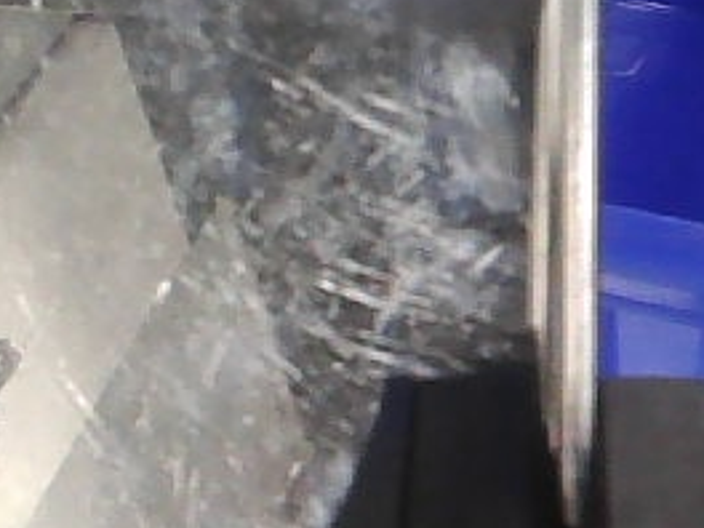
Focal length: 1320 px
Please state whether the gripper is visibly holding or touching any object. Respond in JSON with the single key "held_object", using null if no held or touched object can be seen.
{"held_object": null}

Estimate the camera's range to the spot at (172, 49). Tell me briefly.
Estimated at 0.159 m.

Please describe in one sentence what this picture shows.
The picture shows a close, somewhat blurry view of a scuffed and scratched grey surface with a lighter angular area on the left, a dark area at the bottom, and a pale vertical edge on the right beside a glossy blue surface.

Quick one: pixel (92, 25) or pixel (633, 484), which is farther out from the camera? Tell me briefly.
Pixel (92, 25).

